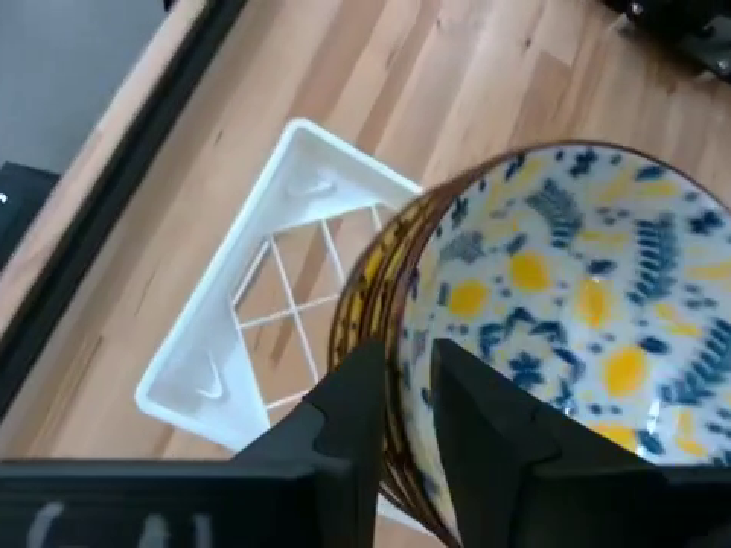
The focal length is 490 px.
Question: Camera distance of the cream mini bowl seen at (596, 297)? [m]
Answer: Roughly 0.160 meters.

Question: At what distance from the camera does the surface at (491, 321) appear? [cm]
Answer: That's 15.2 centimeters.

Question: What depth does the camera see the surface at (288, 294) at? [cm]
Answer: The depth is 35.0 centimeters.

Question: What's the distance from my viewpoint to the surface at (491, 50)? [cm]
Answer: Approximately 43.7 centimeters.

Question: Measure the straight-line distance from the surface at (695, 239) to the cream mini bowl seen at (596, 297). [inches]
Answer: My estimate is 1.3 inches.

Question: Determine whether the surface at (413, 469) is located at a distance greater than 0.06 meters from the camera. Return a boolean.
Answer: true

